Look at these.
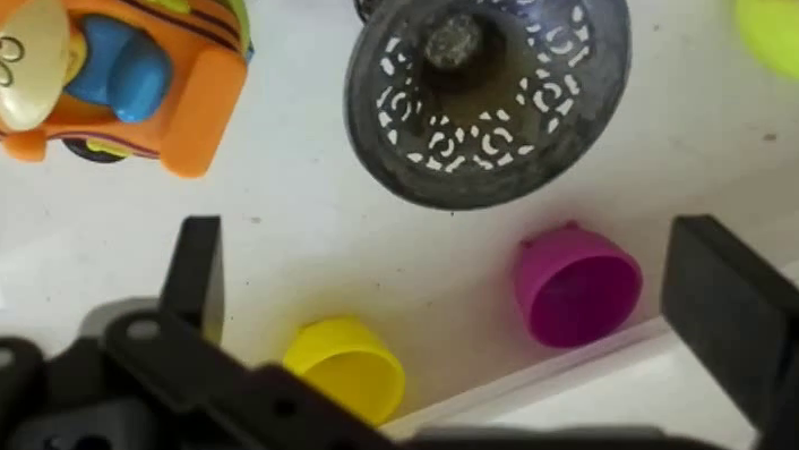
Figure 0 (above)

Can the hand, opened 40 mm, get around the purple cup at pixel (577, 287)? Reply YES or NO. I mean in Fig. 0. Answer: NO
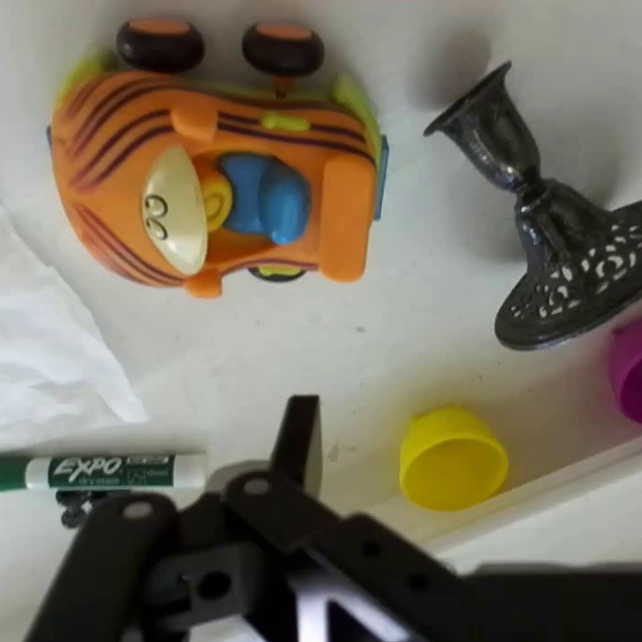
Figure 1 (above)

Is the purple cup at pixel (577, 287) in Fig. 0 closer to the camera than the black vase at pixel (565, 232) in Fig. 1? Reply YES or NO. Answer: NO
